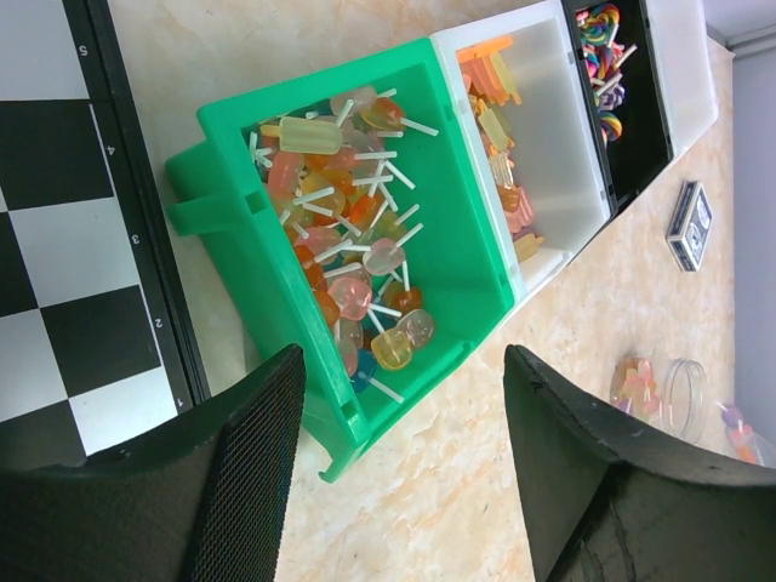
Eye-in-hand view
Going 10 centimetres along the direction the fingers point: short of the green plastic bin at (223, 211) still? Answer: no
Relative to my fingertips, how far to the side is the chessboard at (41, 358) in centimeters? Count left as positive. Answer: +13.3
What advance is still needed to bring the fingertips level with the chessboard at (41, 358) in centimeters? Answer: 2.2
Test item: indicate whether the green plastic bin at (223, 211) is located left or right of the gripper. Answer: left
